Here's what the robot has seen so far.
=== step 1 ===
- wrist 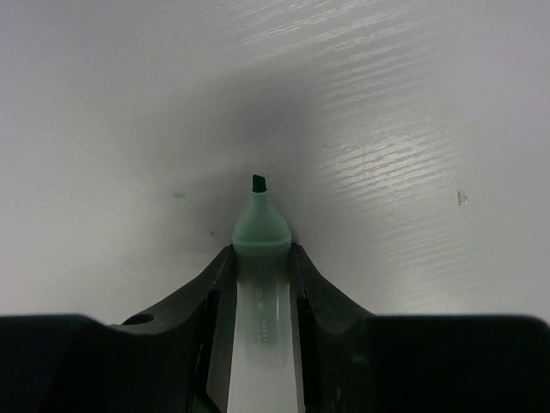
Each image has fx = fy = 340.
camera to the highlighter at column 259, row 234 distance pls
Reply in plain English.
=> It's 13.4 cm away.
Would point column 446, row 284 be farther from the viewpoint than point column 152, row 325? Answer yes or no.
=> yes
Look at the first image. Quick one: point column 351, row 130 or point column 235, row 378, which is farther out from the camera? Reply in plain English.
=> That would be point column 235, row 378.
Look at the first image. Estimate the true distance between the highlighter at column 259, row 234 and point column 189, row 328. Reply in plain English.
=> Looks like 7.0 cm.
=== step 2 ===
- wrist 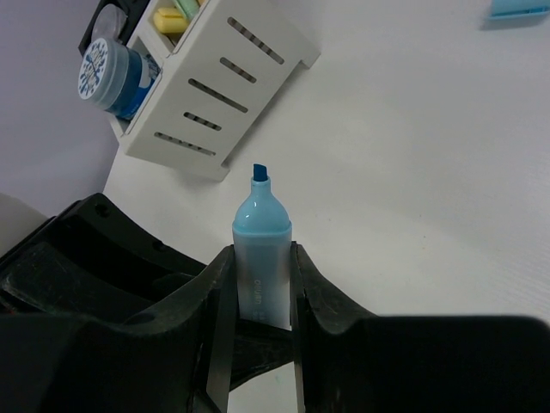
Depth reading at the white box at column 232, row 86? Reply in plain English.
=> The white box at column 232, row 86 sits about 33.1 cm away.
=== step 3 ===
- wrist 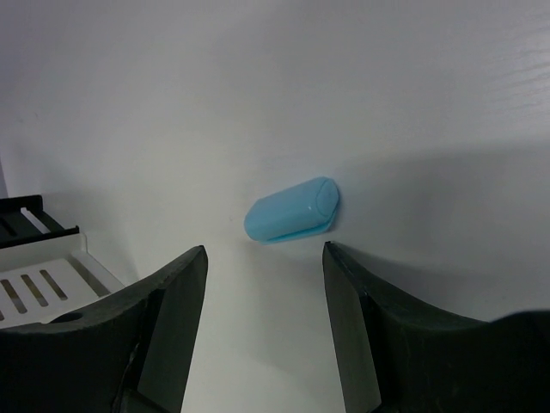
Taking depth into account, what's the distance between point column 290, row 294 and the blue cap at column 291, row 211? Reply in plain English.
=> Just about 5.2 cm.
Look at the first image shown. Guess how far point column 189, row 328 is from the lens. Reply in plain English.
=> Close to 6.6 cm.
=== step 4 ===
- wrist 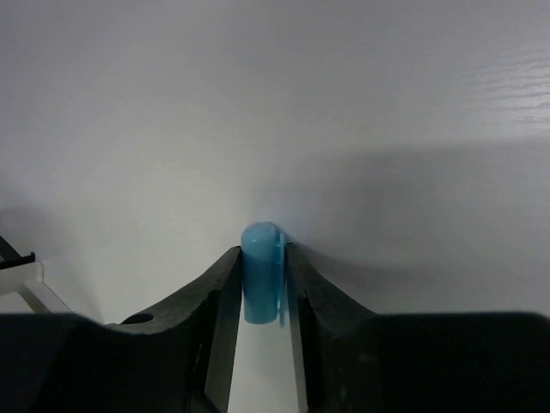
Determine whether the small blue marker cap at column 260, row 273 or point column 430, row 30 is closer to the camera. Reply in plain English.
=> Point column 430, row 30 is in front.
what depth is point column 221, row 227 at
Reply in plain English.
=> 17.2 cm or so.
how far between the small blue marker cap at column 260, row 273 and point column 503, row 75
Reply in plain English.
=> Just about 10.7 cm.
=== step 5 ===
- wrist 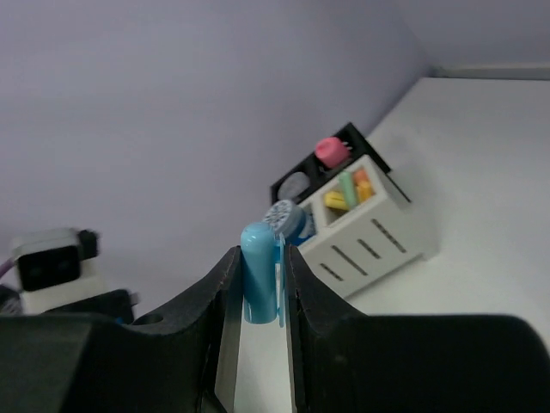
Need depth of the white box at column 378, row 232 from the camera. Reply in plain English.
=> The depth is 42.5 cm.
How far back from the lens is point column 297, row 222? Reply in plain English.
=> Roughly 46.2 cm.
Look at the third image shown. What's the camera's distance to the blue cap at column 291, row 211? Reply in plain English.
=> Somewhere near 13.5 cm.
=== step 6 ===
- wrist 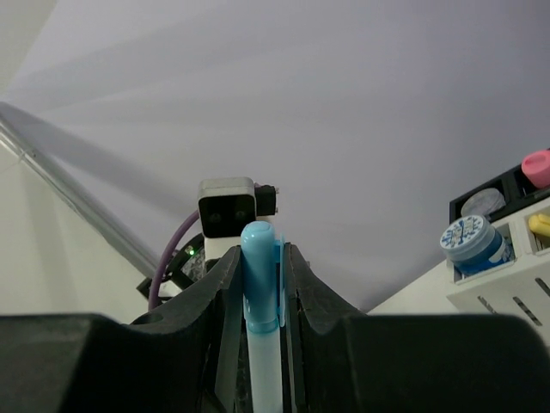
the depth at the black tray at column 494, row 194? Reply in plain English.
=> Approximately 48.3 cm.
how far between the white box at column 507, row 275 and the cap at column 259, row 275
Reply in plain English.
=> Roughly 34.0 cm.
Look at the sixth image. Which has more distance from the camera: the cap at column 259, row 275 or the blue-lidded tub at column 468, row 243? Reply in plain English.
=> It's the blue-lidded tub.
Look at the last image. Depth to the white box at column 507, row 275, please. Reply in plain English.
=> 36.0 cm.
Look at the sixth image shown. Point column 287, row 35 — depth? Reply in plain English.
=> 61.0 cm, roughly.
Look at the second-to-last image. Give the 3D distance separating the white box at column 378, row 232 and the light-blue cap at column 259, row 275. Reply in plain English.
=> About 34.6 cm.
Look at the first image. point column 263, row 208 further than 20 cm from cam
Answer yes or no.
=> no
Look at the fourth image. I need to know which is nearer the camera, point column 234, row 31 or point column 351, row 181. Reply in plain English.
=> That's point column 351, row 181.
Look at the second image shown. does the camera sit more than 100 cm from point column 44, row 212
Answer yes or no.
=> no
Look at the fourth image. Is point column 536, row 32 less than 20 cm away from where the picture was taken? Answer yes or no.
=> yes
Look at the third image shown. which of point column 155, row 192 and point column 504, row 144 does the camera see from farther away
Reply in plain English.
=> Looks like point column 155, row 192.
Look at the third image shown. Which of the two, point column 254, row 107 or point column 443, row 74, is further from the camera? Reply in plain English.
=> Point column 254, row 107 is deeper.
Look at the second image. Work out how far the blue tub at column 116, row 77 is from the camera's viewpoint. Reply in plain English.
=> 29.7 cm, roughly.
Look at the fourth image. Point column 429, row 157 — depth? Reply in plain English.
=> 11.4 cm.
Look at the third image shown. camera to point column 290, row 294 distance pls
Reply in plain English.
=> The camera is 16.7 cm from point column 290, row 294.
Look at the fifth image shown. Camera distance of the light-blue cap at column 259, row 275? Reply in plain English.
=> It's 10.6 cm away.
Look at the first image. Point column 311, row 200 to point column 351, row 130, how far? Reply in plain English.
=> Best guess: 3.2 cm.
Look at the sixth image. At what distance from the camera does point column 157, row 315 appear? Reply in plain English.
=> About 7.6 cm from the camera.
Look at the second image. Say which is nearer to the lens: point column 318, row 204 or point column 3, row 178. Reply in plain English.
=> Point column 318, row 204 is closer to the camera.
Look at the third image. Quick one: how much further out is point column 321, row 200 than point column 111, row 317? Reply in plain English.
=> I'd say 5.9 cm.
